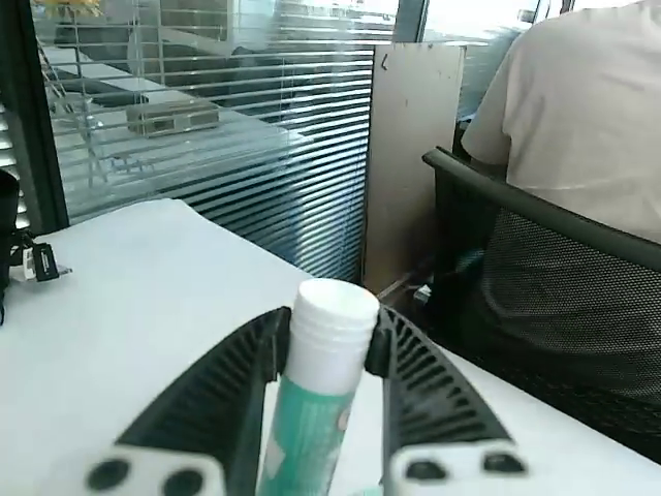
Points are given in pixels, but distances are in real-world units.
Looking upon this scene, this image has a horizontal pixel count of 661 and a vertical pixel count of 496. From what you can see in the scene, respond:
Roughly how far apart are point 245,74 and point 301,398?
0.737 meters

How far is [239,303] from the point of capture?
0.500m

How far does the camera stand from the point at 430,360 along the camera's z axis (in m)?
0.109

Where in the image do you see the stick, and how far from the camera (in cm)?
[312,404], 12.8 cm

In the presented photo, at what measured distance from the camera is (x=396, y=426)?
8.9 centimetres

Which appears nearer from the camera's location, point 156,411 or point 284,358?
point 156,411

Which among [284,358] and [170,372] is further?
[170,372]

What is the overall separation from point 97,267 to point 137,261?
0.137ft

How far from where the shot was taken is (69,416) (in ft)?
1.230

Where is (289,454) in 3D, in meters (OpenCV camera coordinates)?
(-0.010, 0.061, 0.136)

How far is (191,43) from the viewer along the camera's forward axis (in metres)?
0.694

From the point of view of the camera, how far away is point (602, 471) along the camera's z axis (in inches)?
14.97

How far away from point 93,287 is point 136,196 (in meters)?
0.255

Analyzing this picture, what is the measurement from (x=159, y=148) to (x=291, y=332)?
657 mm

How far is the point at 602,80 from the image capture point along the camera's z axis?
0.493 m

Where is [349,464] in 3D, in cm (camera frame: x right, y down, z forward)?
(1.9, 17.4, 36.8)

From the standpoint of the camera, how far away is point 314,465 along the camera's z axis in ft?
0.447

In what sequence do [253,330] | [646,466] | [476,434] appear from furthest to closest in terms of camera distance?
[646,466]
[253,330]
[476,434]
